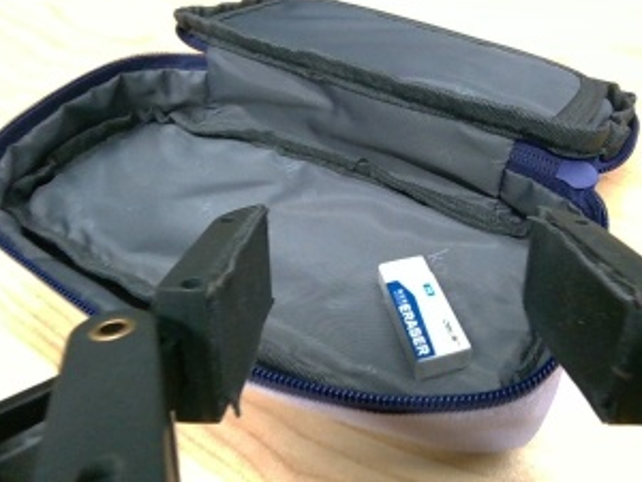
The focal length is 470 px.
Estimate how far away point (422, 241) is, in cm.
19.1
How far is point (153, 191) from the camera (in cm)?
20.4
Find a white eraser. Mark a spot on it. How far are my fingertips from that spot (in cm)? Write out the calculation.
Where the fingertips would meet: pixel (397, 260), depth ≈ 11.2 cm
White eraser: pixel (424, 315), depth ≈ 16.2 cm
Ahead = object depth − fingertip depth = 16.2 − 11.2 = 5.0 cm
Right of the fingertips ≈ 1.4 cm
Down from the fingertips ≈ 2.3 cm
Distance = √(ahead² + right² + down²) = √(5.0² + 1.4² + 2.3²) = 5.7 cm
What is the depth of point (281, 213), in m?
0.199
